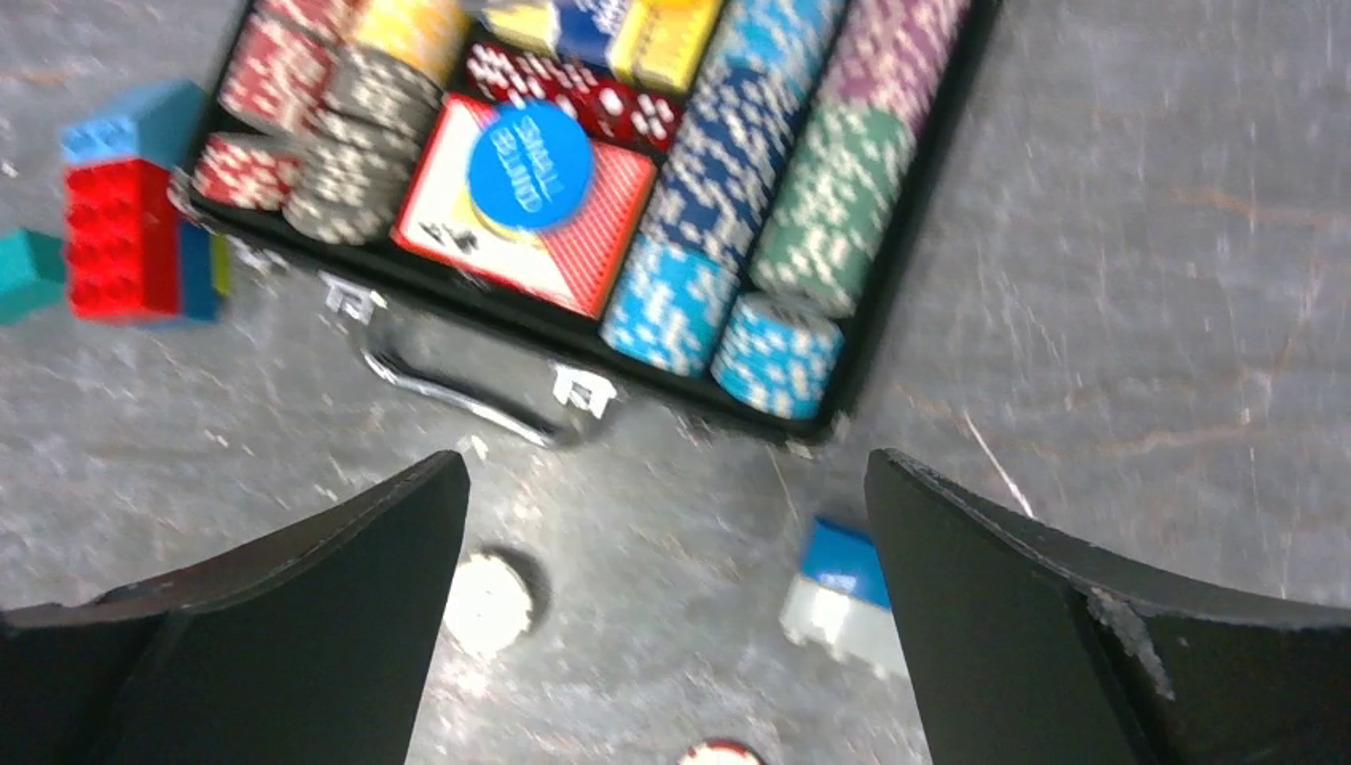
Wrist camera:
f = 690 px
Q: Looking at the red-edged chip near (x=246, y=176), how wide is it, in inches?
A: The width of the red-edged chip near (x=246, y=176) is 1.6 in.
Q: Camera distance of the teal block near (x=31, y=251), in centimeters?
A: The teal block near (x=31, y=251) sits 31.0 cm from the camera.
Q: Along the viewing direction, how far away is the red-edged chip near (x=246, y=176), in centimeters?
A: The range from the camera to the red-edged chip near (x=246, y=176) is 27.5 cm.
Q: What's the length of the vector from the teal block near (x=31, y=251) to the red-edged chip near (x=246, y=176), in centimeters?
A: The direct distance between the teal block near (x=31, y=251) and the red-edged chip near (x=246, y=176) works out to 12.7 cm.
